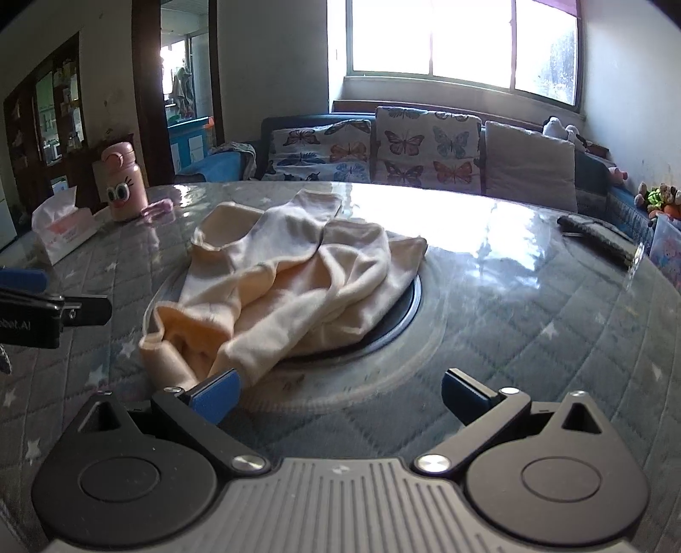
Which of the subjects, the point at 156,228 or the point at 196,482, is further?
the point at 156,228

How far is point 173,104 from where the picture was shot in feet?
9.826

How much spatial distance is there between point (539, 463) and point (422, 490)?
1.04 inches

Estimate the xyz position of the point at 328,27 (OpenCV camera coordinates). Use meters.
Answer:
(-0.076, -1.689, 1.466)

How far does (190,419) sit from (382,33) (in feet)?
9.595

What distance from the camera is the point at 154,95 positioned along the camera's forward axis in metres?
1.943

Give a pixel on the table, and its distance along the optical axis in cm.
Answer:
(532, 323), 26.2 cm

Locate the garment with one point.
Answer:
(294, 294)

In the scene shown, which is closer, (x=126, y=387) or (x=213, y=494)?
(x=213, y=494)

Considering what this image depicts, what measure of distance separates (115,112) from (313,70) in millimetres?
1838

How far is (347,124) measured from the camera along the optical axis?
162.6cm

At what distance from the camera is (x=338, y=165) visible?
5.318 feet

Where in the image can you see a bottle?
(121, 183)

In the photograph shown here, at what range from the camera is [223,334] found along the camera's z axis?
0.704 feet

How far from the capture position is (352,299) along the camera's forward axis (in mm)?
271

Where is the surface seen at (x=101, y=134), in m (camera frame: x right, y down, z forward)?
(-2.230, -1.502, 2.023)

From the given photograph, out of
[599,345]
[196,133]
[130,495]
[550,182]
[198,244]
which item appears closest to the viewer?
[130,495]

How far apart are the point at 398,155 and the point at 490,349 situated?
1.614 meters

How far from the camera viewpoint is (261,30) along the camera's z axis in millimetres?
1494

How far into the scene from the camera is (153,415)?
0.076 meters
